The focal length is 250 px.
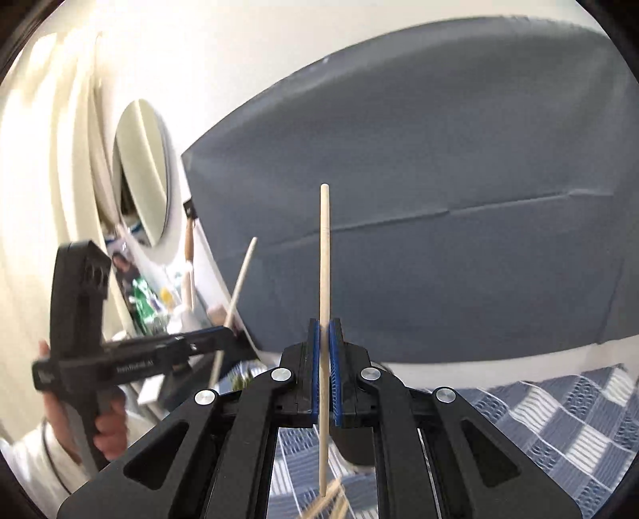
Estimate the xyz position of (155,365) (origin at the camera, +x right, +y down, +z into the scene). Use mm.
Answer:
(-111, 68, 131)

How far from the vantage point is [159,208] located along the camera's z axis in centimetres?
98.1

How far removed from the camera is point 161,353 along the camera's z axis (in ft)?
0.456

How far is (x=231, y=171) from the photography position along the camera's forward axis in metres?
0.487

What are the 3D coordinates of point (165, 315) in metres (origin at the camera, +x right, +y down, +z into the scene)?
(-0.588, 0.194, 0.798)

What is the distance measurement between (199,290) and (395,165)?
706 millimetres

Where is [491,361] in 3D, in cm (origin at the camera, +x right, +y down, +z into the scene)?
(34.4, 19.2, 37.2)

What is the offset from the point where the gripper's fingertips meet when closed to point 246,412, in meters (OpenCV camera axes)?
(-0.021, 0.005, -0.071)

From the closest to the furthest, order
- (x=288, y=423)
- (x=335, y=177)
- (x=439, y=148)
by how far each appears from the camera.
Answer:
(x=288, y=423)
(x=439, y=148)
(x=335, y=177)

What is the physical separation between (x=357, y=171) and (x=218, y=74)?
411 millimetres

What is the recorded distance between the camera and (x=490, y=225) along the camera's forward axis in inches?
11.64

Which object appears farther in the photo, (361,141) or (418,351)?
(418,351)

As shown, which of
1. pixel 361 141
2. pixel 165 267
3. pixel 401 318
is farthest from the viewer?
pixel 165 267

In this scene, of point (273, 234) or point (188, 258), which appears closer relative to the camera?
point (273, 234)

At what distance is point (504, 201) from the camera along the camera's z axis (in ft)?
0.890

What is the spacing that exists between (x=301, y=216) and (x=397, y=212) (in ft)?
0.578

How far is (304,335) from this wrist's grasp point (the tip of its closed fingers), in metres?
0.472

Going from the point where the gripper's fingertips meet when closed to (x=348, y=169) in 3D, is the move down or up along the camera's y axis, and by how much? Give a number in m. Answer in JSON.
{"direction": "up", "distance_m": 0.190}

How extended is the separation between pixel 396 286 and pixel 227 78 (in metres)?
0.561

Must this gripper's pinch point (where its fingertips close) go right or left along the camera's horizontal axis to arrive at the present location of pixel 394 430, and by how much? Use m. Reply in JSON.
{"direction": "right", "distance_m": 0.018}

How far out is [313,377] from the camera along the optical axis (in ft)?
0.264

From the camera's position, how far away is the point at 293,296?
540 millimetres

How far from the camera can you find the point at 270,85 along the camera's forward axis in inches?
14.36

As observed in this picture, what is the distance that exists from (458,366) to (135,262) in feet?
4.382

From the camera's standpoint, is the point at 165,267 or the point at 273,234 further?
the point at 165,267

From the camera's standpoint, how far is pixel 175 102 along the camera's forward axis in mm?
491

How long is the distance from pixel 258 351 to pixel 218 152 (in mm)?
582
